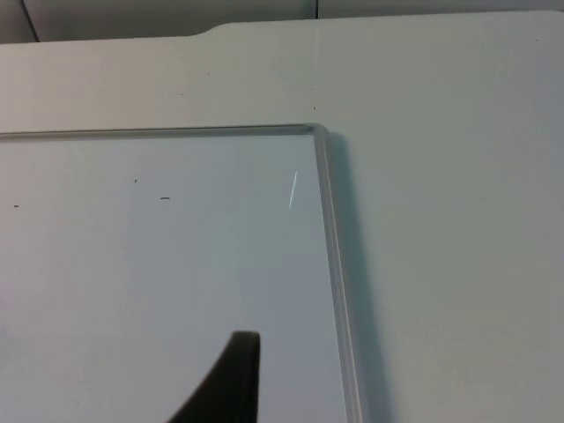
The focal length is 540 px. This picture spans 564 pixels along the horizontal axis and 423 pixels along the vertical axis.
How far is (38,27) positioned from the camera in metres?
0.76

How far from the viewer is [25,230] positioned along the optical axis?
48.1 cm

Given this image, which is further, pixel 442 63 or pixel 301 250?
pixel 442 63

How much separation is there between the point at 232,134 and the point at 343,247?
186mm

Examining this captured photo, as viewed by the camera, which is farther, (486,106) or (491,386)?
(486,106)

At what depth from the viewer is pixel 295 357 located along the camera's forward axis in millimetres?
395

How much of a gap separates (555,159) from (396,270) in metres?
0.22

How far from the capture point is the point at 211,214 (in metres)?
0.49

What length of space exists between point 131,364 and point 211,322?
2.52 inches

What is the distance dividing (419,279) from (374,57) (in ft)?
1.11

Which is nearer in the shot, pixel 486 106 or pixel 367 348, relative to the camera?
pixel 367 348

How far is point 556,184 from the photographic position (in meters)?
0.52

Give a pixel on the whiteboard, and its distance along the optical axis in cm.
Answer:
(159, 265), 45.2 cm

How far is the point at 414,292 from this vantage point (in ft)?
1.43

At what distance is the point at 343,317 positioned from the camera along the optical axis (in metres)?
0.42

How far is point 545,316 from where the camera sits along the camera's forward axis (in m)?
0.42

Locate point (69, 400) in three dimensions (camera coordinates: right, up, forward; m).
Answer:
(-0.147, -0.121, 0.377)

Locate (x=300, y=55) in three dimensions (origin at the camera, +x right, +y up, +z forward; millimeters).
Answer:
(23, 214, 673)
